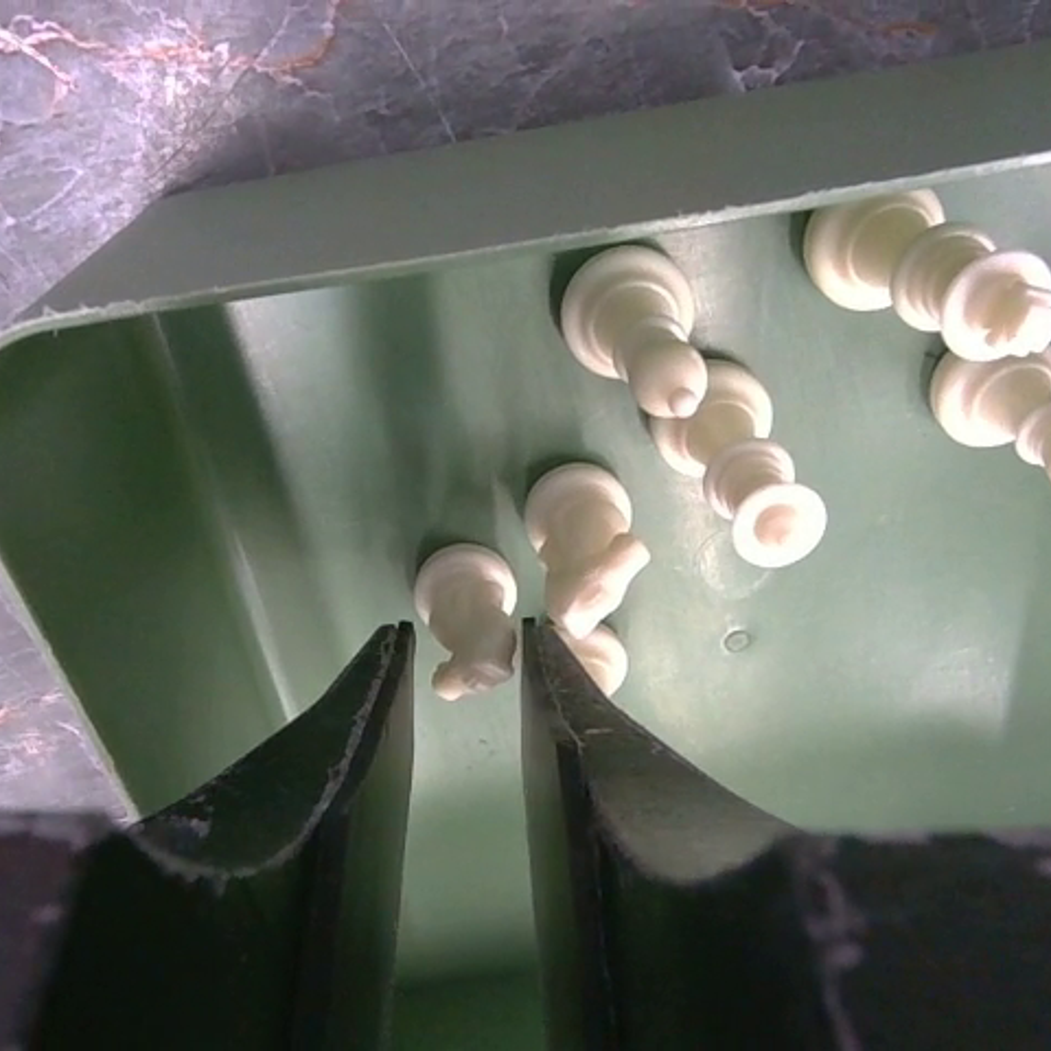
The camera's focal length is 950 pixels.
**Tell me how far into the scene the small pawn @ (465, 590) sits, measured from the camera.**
160 mm

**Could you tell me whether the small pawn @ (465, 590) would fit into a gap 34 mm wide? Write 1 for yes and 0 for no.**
1

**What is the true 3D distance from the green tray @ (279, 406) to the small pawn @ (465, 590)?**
43 mm

